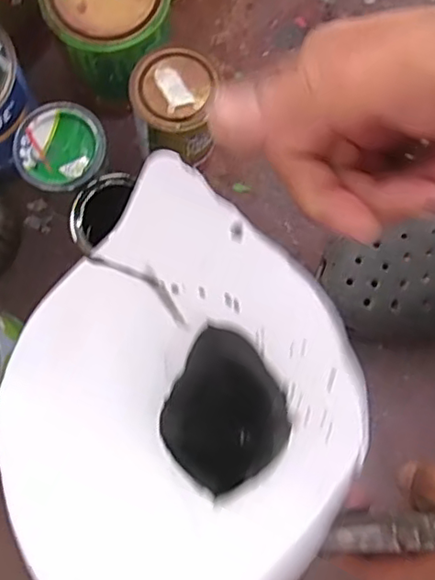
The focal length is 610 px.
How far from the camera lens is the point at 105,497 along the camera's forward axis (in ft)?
0.847

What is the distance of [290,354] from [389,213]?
0.225 feet

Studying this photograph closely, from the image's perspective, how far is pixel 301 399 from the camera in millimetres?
253

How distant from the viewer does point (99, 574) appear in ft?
0.766

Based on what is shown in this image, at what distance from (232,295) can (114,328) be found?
5.4 centimetres

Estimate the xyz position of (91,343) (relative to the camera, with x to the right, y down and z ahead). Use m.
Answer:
(-0.056, 0.023, 0.266)

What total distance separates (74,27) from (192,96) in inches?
4.36

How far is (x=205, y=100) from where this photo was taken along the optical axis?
1.535 ft

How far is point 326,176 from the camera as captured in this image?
0.802 ft

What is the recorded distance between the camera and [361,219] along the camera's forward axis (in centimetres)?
23.6

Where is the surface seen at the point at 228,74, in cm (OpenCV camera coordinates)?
(1.1, -22.2, 61.1)

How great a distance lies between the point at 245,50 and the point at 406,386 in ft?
1.199

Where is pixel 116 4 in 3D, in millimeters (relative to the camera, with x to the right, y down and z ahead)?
(-83, -233, 472)

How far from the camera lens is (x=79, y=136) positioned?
0.491 metres

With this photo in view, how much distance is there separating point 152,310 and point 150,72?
0.876 feet

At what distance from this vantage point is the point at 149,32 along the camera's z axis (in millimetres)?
471

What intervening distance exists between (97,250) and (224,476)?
0.121 m

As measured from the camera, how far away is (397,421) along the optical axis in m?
0.574
